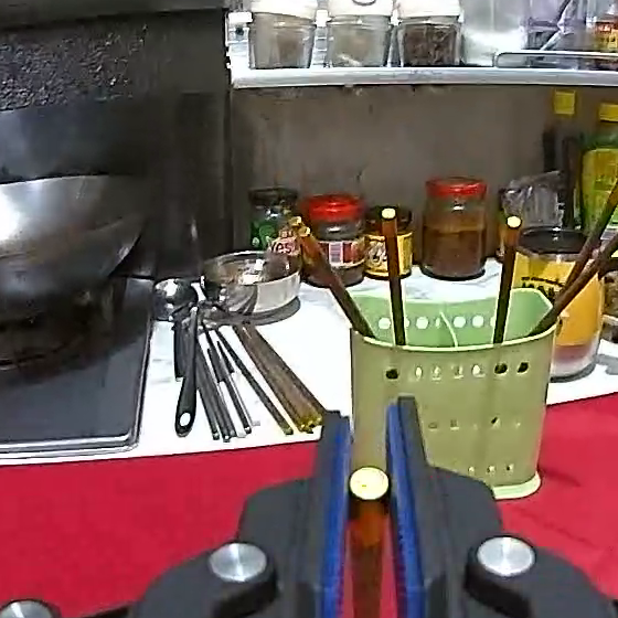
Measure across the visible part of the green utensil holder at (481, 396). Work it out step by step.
True size ≈ 13.0 cm
Edges: (352, 393), (545, 393)
Size in pixels = 545 - 352 = 193 px
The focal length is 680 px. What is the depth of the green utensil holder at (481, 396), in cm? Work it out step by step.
Distance = focal length · true size / size in pixels = 680 · 13.0 / 193 = 45.8 cm
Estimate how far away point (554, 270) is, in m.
0.602
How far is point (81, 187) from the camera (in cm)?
79.7
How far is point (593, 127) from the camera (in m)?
0.954
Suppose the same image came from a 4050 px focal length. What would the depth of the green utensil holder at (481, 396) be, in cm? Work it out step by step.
Distance = focal length · true size / size in pixels = 4050 · 13.0 / 193 = 272.8 cm
